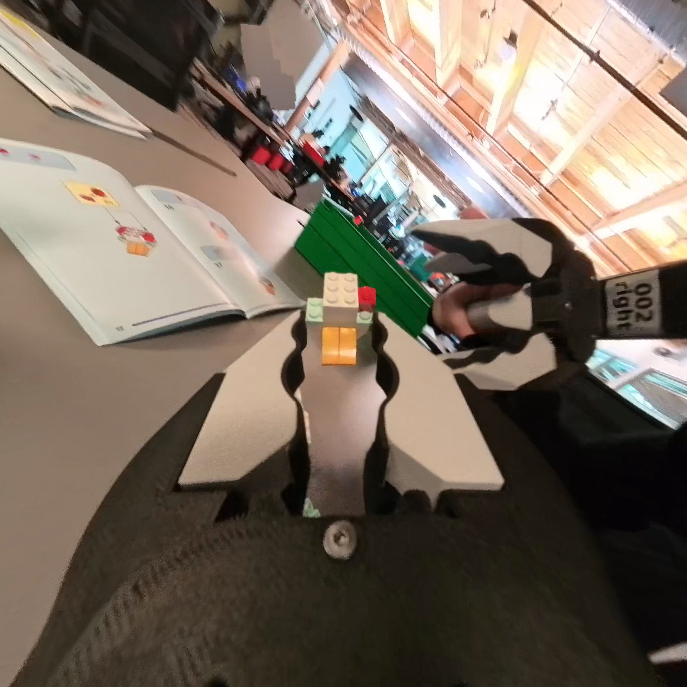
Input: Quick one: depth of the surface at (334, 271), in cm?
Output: approx. 52.0 centimetres
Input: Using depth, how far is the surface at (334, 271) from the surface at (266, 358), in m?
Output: approx. 0.442 metres
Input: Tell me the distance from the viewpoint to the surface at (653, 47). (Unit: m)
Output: approx. 2.131 metres
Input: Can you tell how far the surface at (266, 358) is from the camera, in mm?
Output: approx. 100 millimetres
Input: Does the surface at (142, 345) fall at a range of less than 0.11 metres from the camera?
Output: no
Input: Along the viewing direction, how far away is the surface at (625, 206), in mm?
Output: approx. 4259 millimetres
